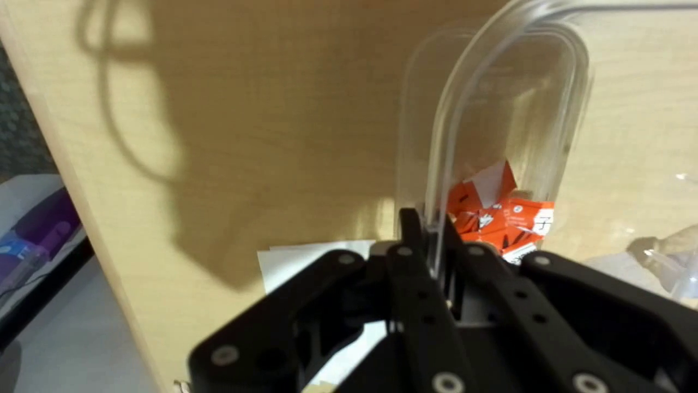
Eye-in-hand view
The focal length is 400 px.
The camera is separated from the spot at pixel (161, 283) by 351 mm.
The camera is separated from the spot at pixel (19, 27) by 251 mm.
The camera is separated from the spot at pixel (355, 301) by 120 mm.
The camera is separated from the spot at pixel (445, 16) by 221 mm.
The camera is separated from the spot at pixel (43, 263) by 915 mm.
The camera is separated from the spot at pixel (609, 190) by 263 mm.
